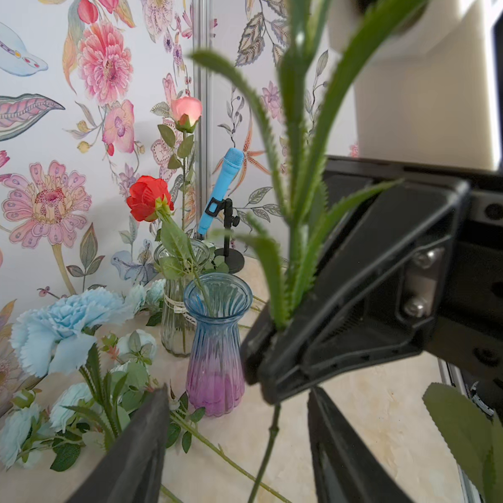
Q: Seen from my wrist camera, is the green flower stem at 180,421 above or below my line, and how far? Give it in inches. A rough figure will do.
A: Approximately 14 inches down.
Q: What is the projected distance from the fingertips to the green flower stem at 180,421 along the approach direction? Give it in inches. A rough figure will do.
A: Roughly 9 inches.
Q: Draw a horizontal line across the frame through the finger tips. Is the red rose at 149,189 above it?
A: Yes.
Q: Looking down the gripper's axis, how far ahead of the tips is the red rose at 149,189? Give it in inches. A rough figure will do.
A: That'd be 15 inches.
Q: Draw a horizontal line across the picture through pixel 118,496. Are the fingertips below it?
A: No.
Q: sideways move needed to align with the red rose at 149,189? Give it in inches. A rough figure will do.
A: Around 6 inches to the left.
